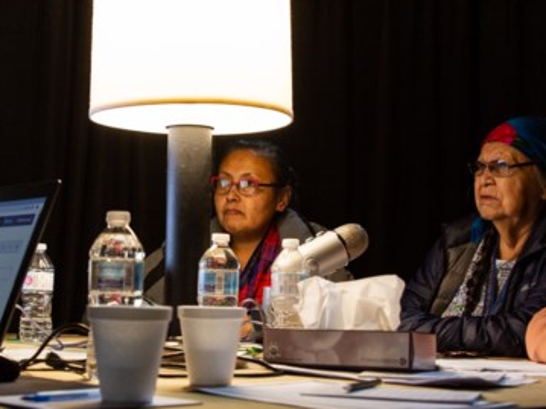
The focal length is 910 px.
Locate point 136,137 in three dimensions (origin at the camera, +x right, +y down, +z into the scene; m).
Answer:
(-0.50, -0.24, 3.27)

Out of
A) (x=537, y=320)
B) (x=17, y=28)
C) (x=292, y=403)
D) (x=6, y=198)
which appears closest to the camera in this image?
(x=292, y=403)

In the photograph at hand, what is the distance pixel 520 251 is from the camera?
293cm

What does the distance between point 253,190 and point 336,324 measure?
1.57m

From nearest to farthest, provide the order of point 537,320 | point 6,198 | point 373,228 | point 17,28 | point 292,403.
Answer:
1. point 292,403
2. point 6,198
3. point 537,320
4. point 17,28
5. point 373,228

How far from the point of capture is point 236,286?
3203 mm

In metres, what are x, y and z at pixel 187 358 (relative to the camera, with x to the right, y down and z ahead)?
(-0.12, 0.21, 1.23)

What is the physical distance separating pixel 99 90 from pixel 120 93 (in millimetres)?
92

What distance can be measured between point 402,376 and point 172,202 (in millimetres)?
682

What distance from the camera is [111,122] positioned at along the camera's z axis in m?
2.11

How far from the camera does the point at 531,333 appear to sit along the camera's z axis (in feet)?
6.11

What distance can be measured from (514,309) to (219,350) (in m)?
1.66

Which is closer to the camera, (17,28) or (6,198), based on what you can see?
(6,198)

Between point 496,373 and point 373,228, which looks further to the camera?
point 373,228

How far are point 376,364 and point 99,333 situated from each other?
1.82 feet

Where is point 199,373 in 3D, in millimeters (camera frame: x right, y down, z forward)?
(-99, 225, 1221)

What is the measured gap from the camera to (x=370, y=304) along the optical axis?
70.5 inches

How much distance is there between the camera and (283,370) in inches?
58.7

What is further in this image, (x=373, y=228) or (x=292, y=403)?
(x=373, y=228)

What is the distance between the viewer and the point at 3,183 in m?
2.90

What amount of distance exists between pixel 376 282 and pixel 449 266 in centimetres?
148

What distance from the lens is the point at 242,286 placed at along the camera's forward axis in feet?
11.0

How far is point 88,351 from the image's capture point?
56.8 inches
